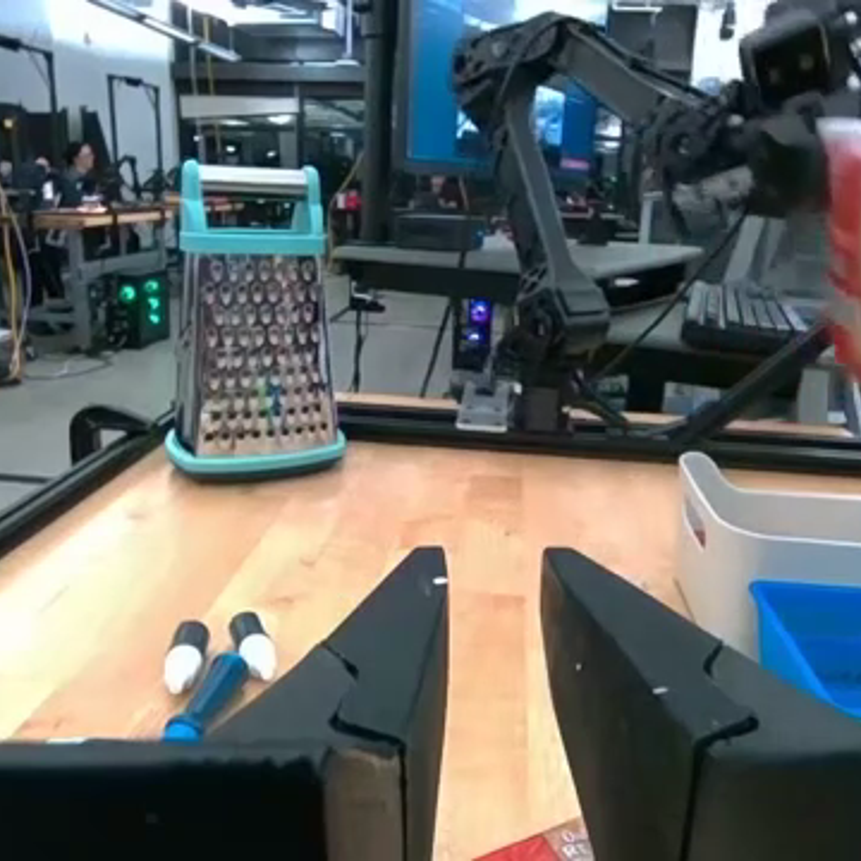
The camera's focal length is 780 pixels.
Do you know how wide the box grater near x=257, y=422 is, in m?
0.121 meters

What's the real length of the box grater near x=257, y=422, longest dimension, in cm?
25.3 centimeters

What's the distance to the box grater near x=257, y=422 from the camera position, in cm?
65.1 centimeters

